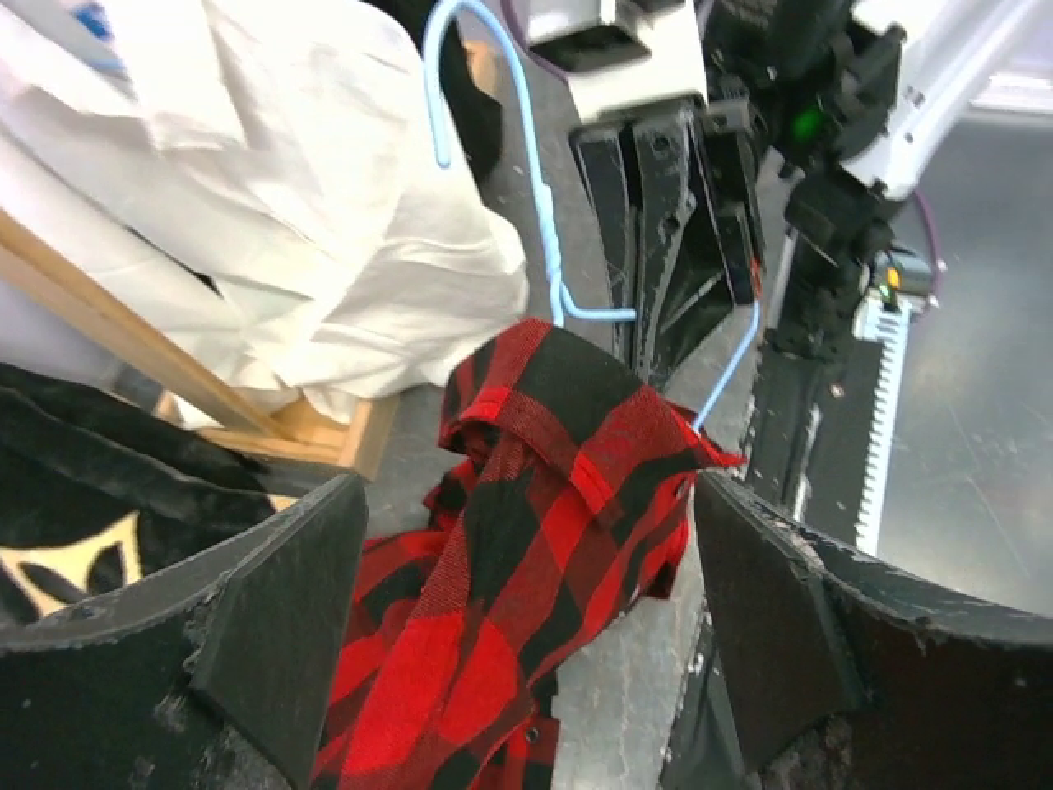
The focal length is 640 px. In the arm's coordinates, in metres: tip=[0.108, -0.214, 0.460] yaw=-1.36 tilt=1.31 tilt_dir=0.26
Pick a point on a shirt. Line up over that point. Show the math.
Shirt: pixel (561, 514)
Going straight down, the gripper lands at: (585, 566)
Error right in the image ≈ -0.005 m
Error up in the image ≈ 0.014 m
Image right, in the arm's axes = (cos(yaw), sin(yaw)) = (cos(-1.36), sin(-1.36)) = (0.209, -0.978)
Image up, in the arm's axes = (-sin(yaw), cos(yaw)) = (0.978, 0.209)
Move = error right × image right + error up × image up = -0.005 × (0.209, -0.978) + 0.014 × (0.978, 0.209) = (0.013, 0.008) m
Target = tip + move = (0.108, -0.214) + (0.013, 0.008) = (0.121, -0.206) m
Length of the move = √(0.013² + 0.008²) = 0.015 m
Lined up to begin with (within 0.02 m)? 0.015 < 0.02, so yes
